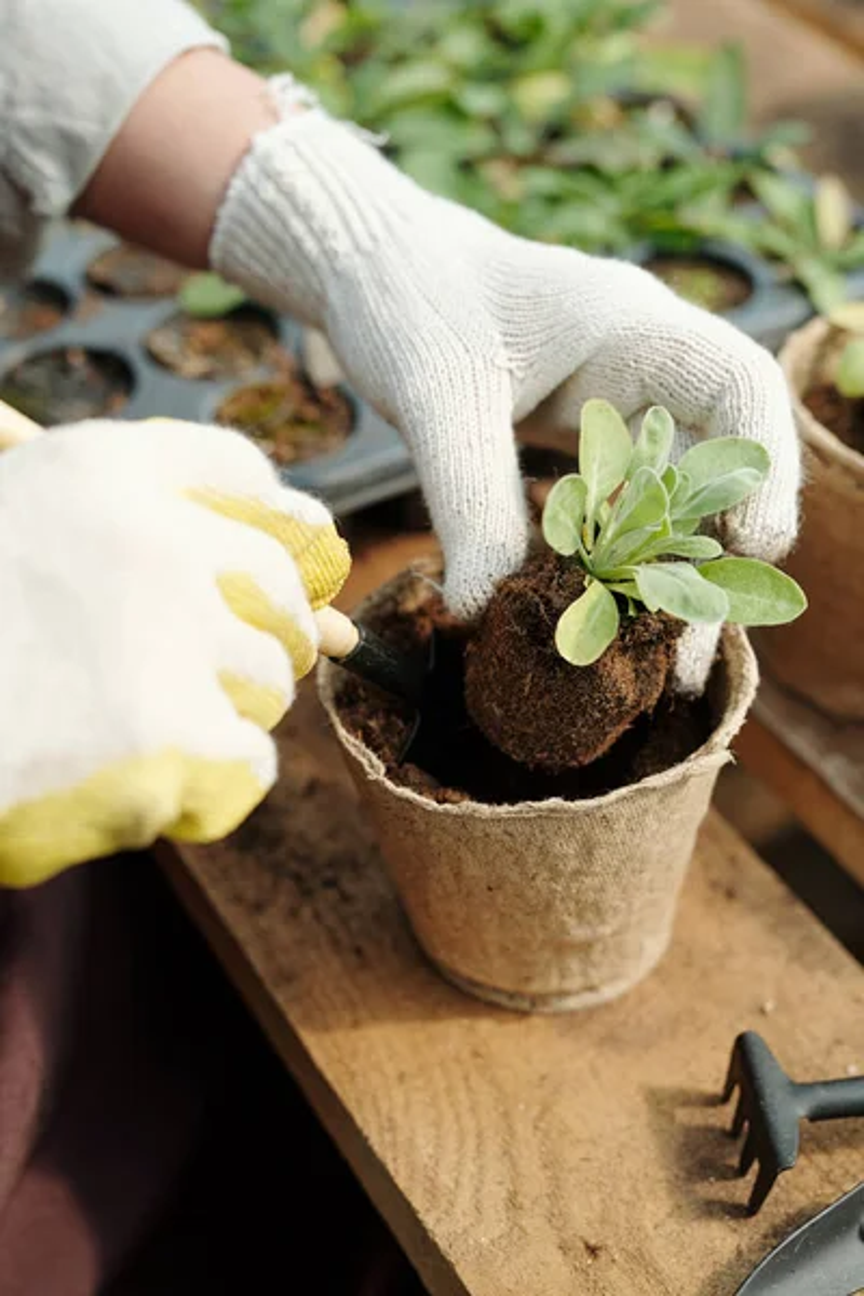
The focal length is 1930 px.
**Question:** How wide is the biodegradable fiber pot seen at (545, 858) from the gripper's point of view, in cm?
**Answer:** 11.7

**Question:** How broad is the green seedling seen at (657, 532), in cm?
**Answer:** 6.5

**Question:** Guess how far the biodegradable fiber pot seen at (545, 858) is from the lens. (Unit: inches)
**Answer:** 18.5

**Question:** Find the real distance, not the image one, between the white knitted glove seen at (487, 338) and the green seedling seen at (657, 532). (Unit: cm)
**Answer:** 9.6

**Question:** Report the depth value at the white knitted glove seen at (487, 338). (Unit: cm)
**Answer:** 52.1

